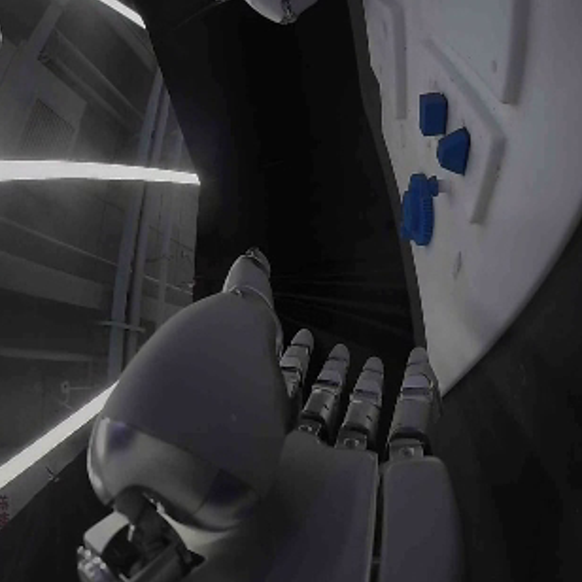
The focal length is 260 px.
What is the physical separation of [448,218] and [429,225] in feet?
0.140

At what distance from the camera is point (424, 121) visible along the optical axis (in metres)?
0.141

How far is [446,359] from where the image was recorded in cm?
19.3

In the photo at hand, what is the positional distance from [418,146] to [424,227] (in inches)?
2.61

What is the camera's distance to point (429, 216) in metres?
0.214

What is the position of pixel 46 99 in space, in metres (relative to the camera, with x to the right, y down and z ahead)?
(-2.349, -1.536, 1.464)

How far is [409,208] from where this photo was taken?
23.2 cm

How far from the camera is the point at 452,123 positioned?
12.8 centimetres

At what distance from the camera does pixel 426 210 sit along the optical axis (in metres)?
0.213

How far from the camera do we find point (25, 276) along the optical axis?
1.260 metres

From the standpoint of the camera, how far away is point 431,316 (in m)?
0.235

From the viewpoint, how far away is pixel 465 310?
15.6 centimetres

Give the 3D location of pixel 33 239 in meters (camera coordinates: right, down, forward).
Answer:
(-2.170, -0.334, 1.433)

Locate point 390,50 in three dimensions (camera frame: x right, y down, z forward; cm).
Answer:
(11.0, -19.0, 20.9)
